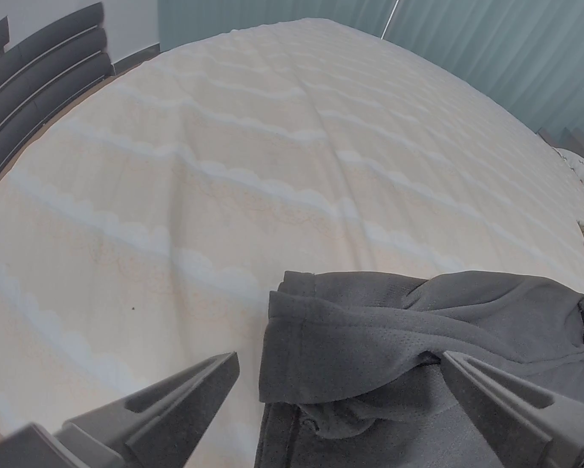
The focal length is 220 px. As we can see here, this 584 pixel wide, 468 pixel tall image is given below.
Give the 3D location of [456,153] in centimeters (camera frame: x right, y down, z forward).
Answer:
(23.4, -12.4, 25.8)

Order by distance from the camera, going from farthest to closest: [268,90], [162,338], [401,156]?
[268,90]
[401,156]
[162,338]

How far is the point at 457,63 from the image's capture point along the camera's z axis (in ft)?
2.969

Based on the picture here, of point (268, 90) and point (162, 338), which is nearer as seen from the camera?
point (162, 338)

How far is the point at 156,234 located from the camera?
0.437ft

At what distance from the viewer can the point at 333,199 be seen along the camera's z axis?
0.167m

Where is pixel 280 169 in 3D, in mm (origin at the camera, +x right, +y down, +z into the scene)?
(-11, -52, 179)

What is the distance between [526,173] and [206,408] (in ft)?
2.075

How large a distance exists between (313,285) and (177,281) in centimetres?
7.7

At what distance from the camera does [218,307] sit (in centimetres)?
11.6

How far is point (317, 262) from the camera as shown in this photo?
138mm

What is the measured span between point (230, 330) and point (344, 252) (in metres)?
0.084

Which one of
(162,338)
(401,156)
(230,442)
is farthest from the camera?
(401,156)

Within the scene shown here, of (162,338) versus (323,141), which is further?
(323,141)

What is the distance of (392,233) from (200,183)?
0.488 feet

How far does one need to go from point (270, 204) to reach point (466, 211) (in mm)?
201

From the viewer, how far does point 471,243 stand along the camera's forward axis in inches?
6.57

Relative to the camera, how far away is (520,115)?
90.3 centimetres

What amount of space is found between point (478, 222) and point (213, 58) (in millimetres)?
443

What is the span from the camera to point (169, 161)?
168mm

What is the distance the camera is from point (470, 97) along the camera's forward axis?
1.798 ft

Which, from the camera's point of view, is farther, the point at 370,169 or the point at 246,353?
the point at 370,169

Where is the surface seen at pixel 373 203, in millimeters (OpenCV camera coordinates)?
(65, -25, 172)
